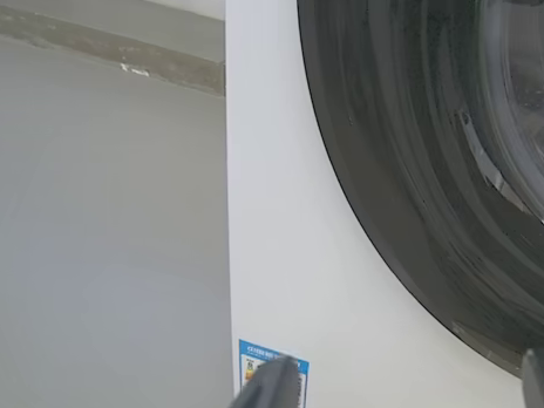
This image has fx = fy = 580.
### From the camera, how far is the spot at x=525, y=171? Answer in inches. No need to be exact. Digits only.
13

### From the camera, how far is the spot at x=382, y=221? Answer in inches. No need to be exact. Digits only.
13

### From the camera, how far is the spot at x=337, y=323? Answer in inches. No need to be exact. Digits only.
17

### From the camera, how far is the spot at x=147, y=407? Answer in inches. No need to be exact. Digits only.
23

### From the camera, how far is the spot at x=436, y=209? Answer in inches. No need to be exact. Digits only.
13

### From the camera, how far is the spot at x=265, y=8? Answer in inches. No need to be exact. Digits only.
13

